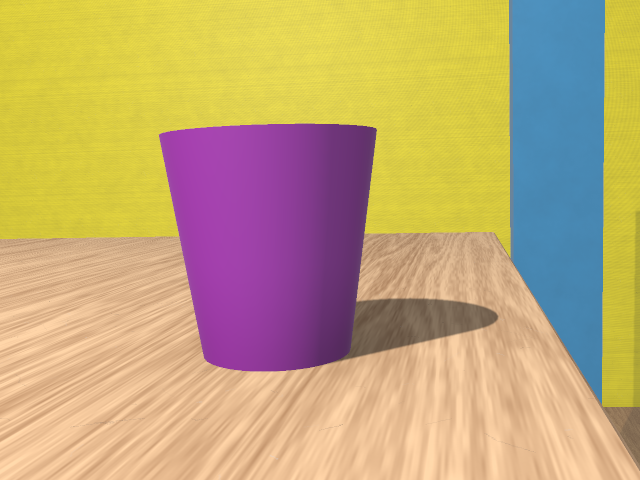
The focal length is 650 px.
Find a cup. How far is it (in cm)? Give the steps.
Location: (272, 238)
Endpoints: (268, 124), (268, 371)
Apparent size = 371 − 124 = 247 px
True size ≈ 8.9 cm
Distance from the camera = focal length × true size / apparent size = 650 × 8.9 / 247 = 23.4 cm
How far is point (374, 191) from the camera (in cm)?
275.9
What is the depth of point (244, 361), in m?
0.241
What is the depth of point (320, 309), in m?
0.241
